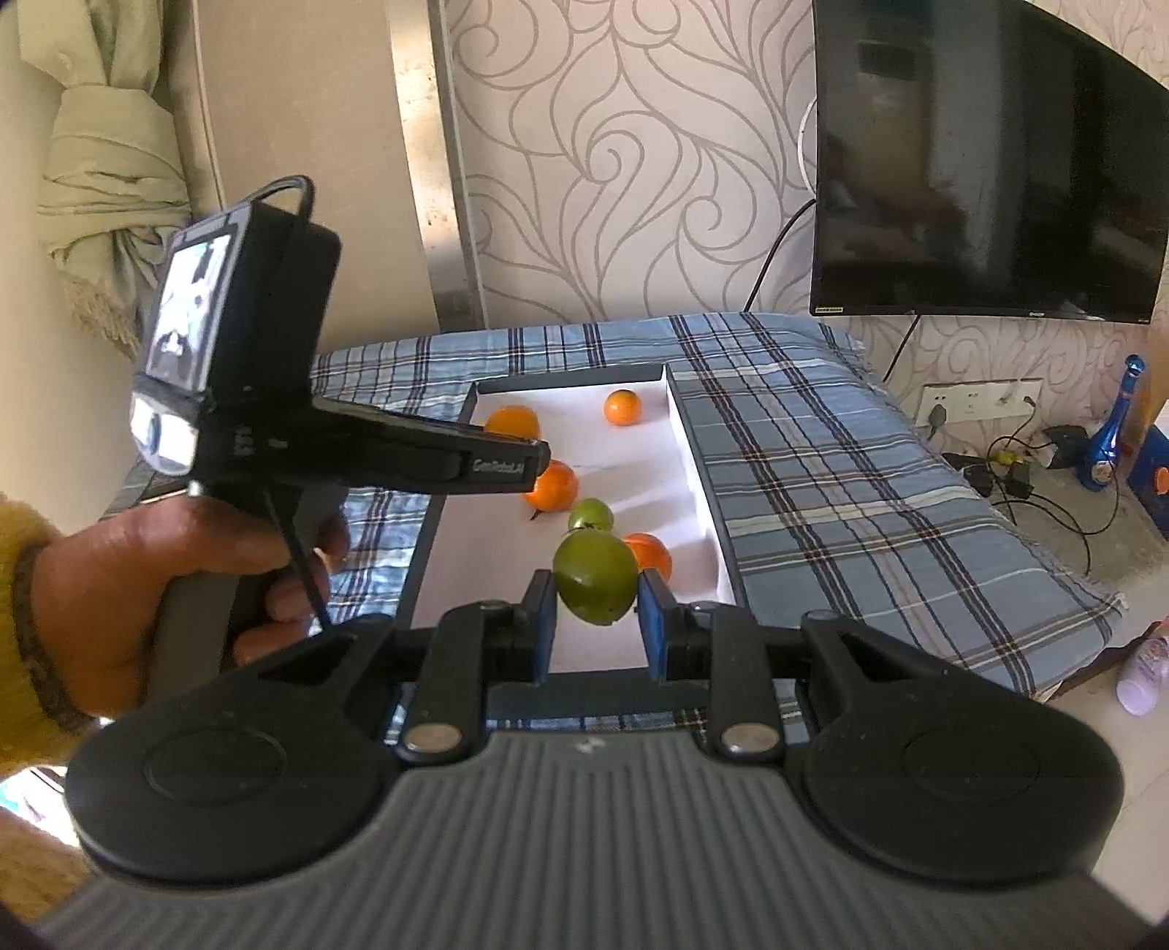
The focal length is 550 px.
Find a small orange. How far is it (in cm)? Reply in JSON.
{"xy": [554, 492], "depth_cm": 35.3}
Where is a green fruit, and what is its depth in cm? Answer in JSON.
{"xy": [594, 565], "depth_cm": 14.1}
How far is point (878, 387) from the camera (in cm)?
54.2
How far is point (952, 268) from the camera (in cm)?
63.7
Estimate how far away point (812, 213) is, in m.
0.68
